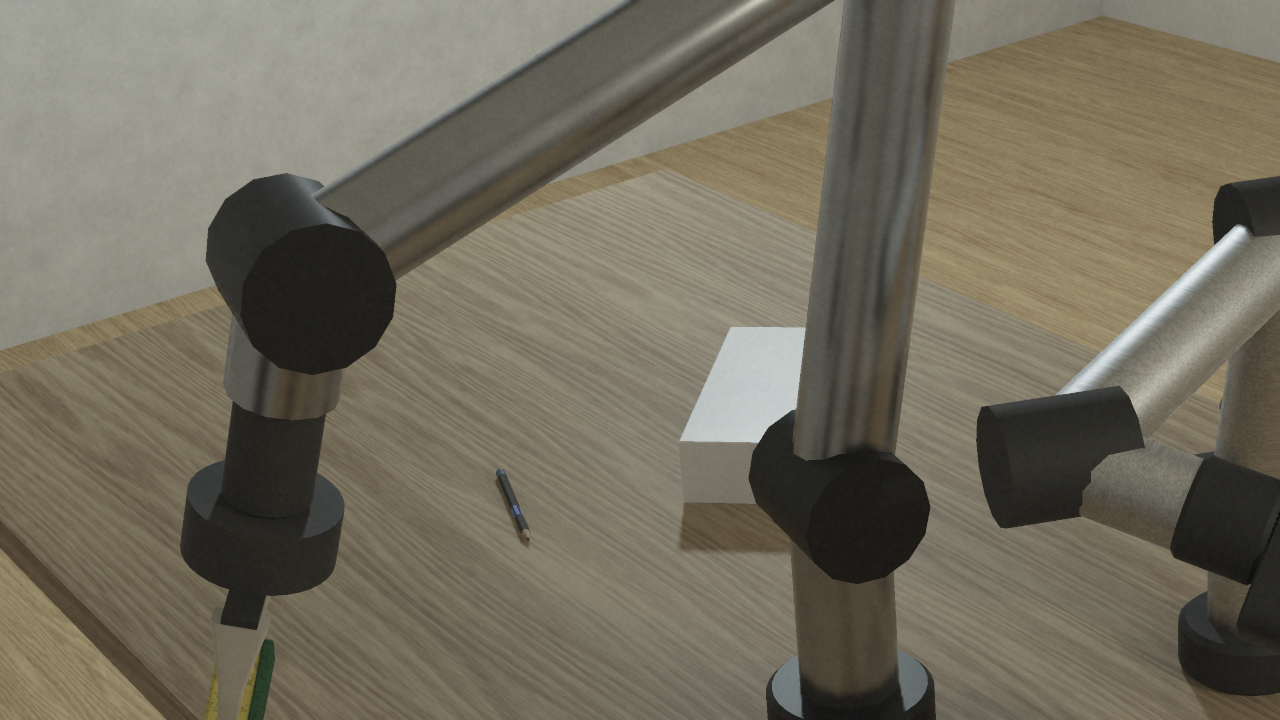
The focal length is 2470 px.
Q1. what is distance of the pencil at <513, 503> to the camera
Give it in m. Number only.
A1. 1.86

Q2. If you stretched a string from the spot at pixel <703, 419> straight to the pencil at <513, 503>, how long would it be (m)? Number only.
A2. 0.16

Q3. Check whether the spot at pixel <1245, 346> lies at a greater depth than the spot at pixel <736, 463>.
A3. nope

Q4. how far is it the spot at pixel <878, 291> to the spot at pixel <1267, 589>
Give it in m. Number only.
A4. 0.29

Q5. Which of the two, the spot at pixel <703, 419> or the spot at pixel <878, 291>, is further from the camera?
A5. spot at pixel <703, 419>

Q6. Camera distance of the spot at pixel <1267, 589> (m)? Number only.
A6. 1.23

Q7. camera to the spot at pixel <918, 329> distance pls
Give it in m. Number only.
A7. 2.10

